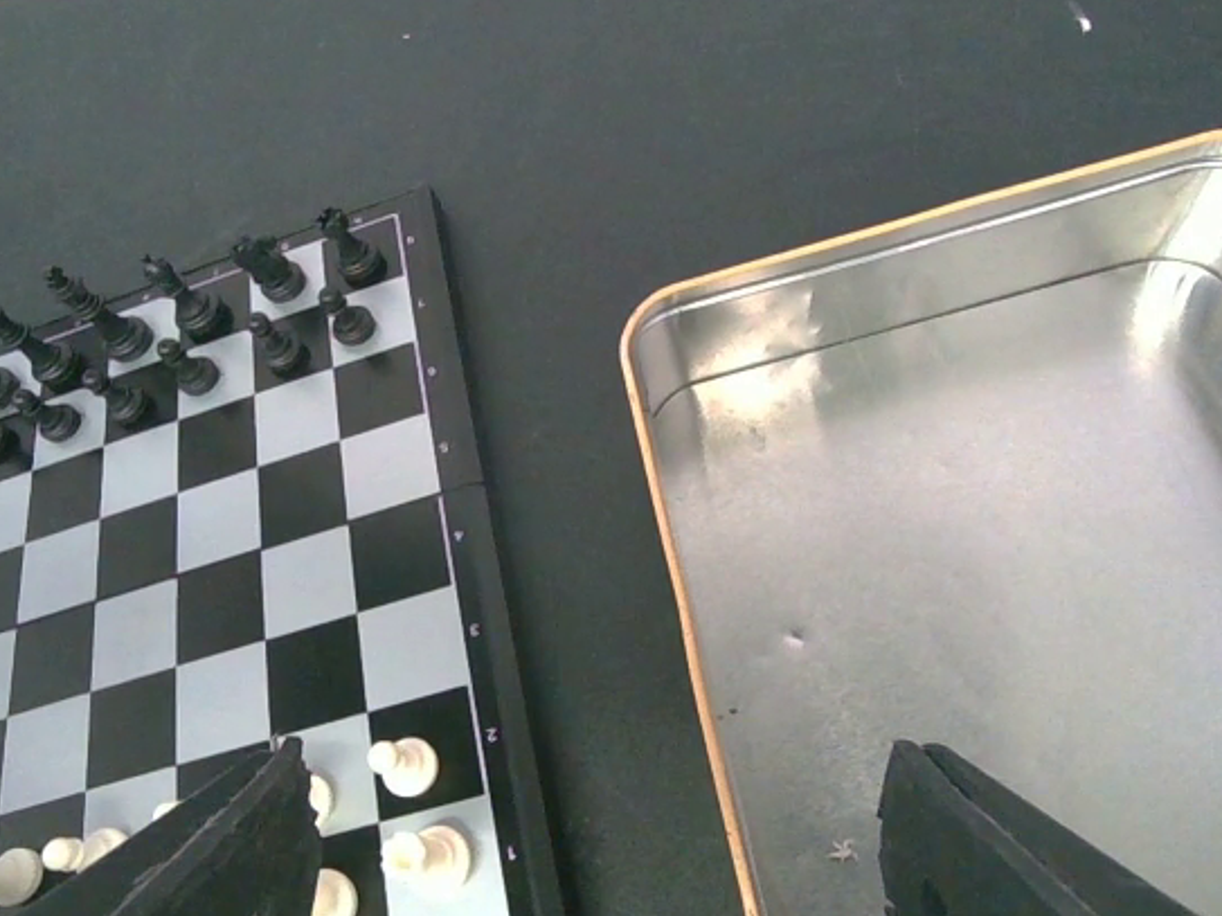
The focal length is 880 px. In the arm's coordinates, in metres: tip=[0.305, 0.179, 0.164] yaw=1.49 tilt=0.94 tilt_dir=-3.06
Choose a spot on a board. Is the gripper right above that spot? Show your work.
Board: at (109, 611)
Where the gripper would land: (723, 881)
Offset right in the picture ≈ -0.198 m
Offset up in the picture ≈ 0.083 m
Picture right, in the arm's axes = (cos(yaw), sin(yaw)) = (cos(1.49), sin(1.49)) = (0.081, 0.997)
Picture up, in the arm's axes = (-sin(yaw), cos(yaw)) = (-0.997, 0.081)
Move = offset right × picture right + offset up × picture up = -0.198 × (0.081, 0.997) + 0.083 × (-0.997, 0.081) = (-0.099, -0.191) m
New position = tip + move = (0.305, 0.179) + (-0.099, -0.191) = (0.206, -0.012) m
Distance to move = √((-0.099)² + (-0.191)²) = 0.215 m
Lined up (within 0.02 m)? 0.215 ≥ 0.02, so no
